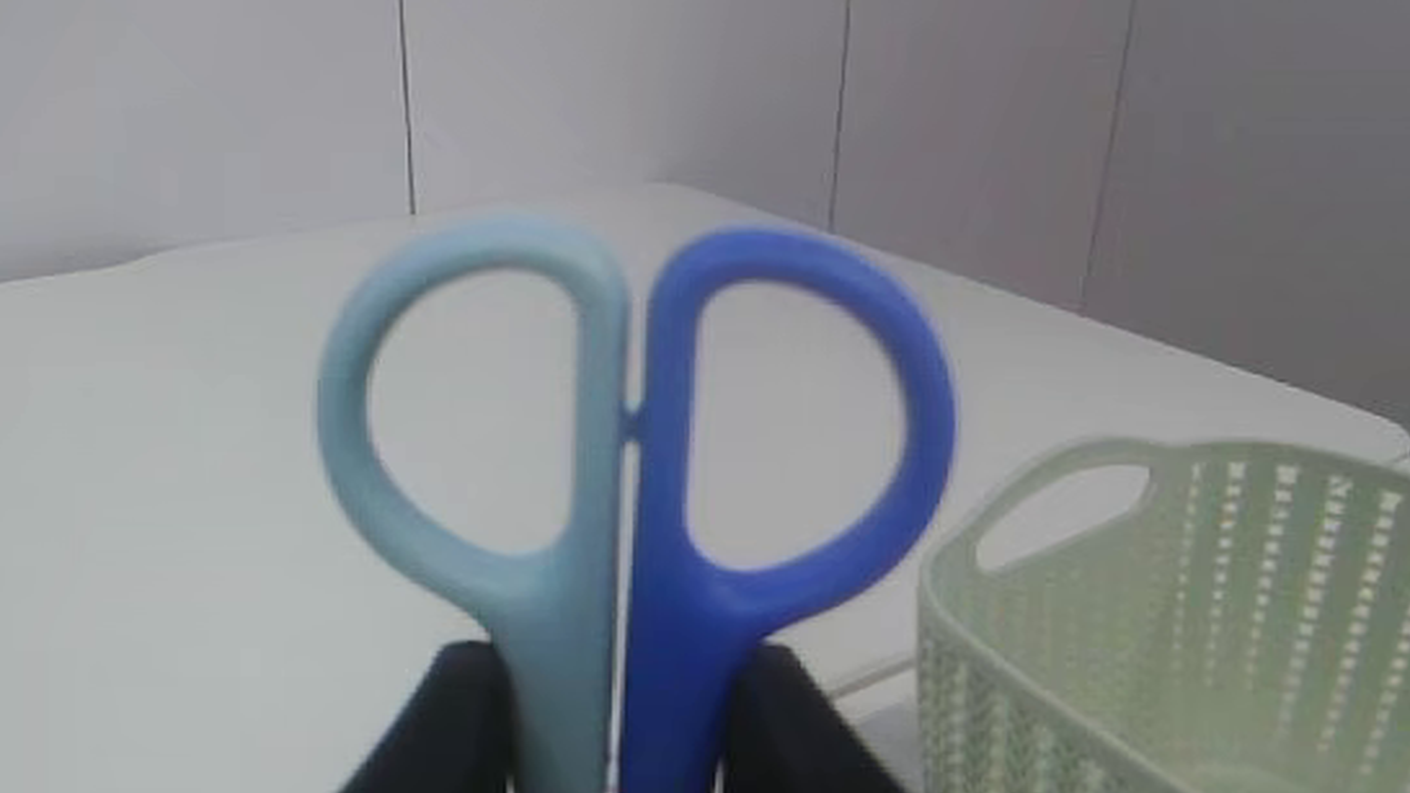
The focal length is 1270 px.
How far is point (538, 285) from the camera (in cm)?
73.7
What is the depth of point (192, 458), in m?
0.527
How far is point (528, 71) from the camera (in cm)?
91.0
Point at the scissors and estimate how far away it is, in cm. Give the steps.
Location: (698, 616)
Endpoints: (345, 509), (920, 534)
Size in the image = √((920 − 345)² + (534 − 509)²) = 576 px
Real size ≈ 5.1 cm
Depth = focal length × real size ÷ size in the image = 1270 × 5.1 ÷ 576 = 11.2 cm
